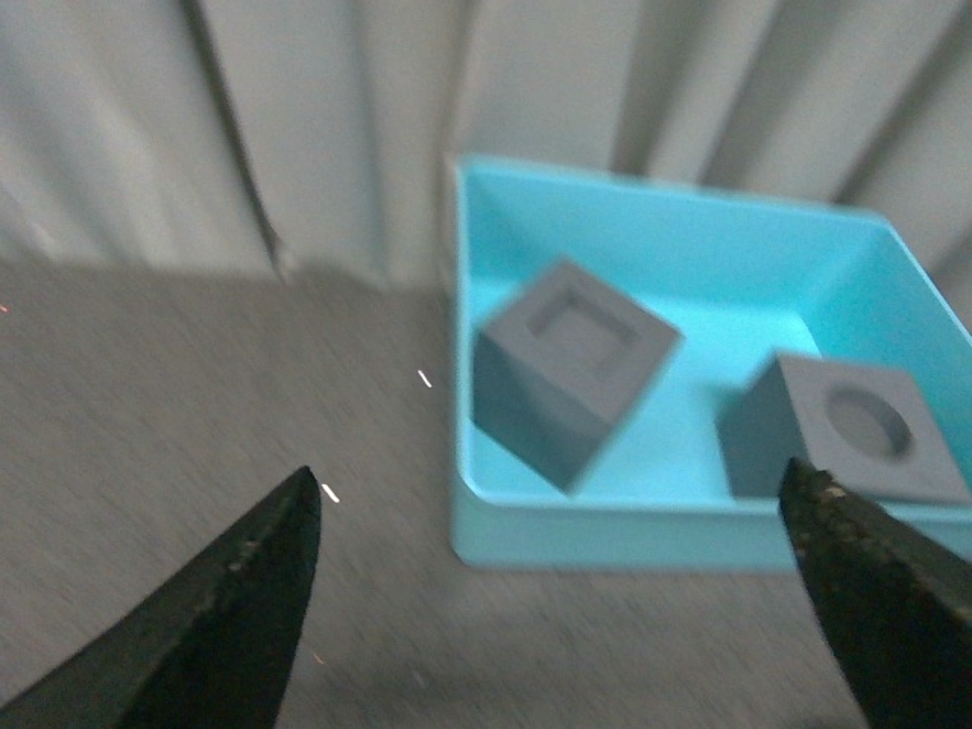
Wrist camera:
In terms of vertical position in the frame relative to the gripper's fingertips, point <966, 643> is further down.
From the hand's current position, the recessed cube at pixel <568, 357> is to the right.
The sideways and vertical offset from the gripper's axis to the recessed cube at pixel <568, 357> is 4 cm right and 9 cm down.
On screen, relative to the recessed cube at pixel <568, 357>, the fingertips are lower.
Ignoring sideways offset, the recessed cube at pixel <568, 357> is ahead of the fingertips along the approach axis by 21 cm.
